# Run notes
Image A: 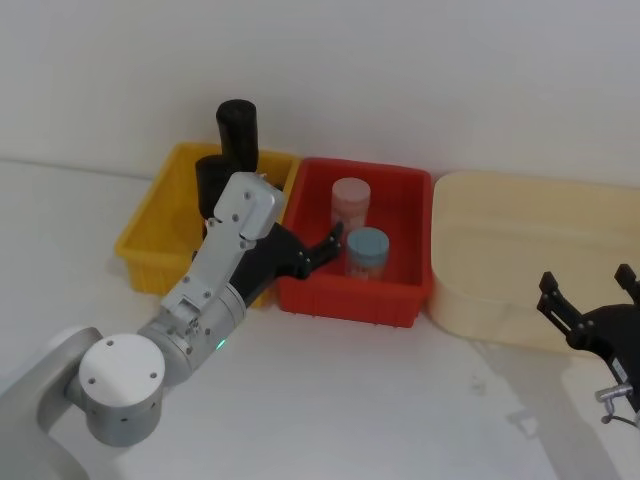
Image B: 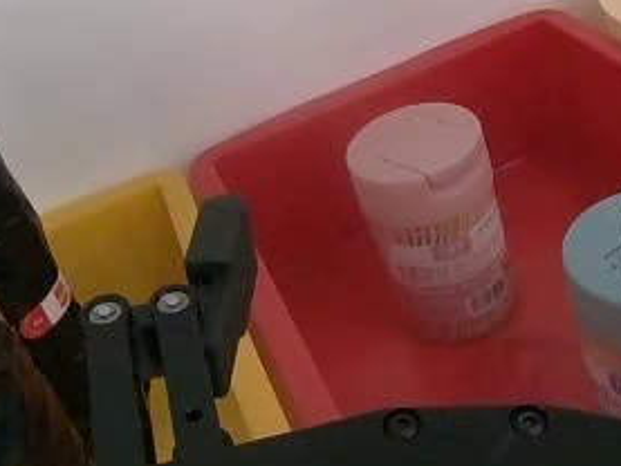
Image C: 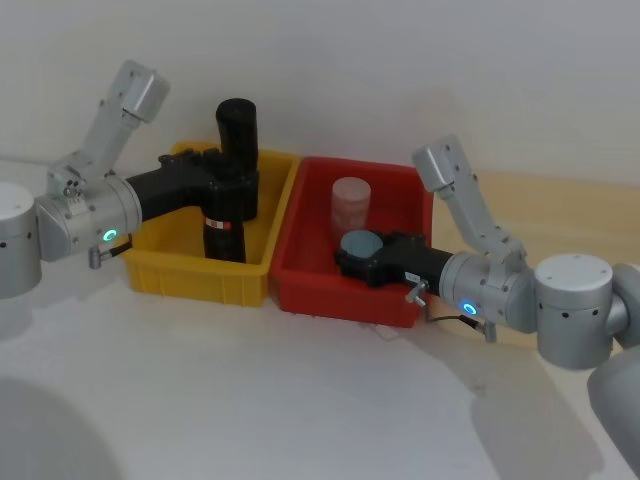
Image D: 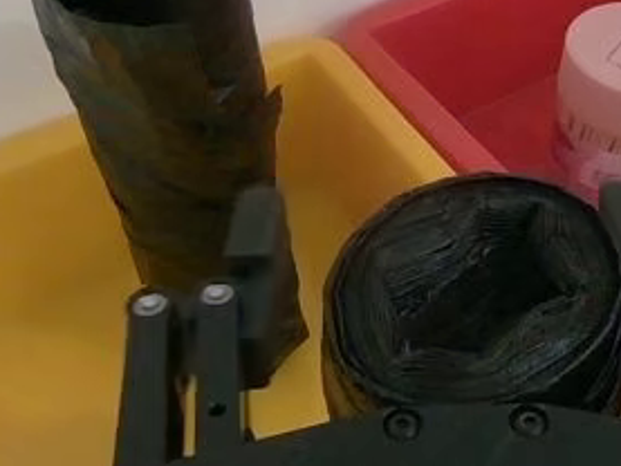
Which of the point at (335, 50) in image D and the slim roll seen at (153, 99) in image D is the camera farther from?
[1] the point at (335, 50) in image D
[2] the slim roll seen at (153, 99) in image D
[1]
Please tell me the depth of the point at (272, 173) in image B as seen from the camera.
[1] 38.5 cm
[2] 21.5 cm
[1]
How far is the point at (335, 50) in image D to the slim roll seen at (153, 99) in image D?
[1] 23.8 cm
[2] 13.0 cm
[2]
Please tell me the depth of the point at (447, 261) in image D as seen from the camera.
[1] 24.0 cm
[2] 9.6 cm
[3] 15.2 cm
[3]
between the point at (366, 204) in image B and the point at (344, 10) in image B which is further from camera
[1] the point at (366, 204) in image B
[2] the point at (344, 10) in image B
[2]
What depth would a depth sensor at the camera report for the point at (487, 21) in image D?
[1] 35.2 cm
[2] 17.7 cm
[1]
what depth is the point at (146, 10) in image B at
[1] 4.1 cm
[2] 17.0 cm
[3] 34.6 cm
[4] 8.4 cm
[3]
